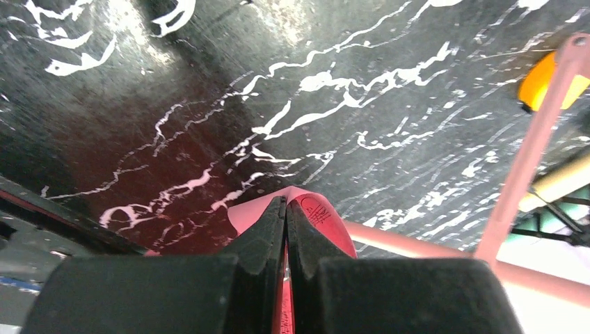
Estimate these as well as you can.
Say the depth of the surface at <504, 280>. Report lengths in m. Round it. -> Estimated at 0.16 meters.
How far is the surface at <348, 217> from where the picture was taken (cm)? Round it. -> The surface at <348, 217> sits about 33 centimeters away.
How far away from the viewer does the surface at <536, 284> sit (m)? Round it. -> Approximately 0.15 meters.
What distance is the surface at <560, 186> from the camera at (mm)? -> Estimated at 422 millimeters.
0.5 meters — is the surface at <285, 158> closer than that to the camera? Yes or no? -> Yes
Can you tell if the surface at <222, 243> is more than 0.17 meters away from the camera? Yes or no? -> Yes
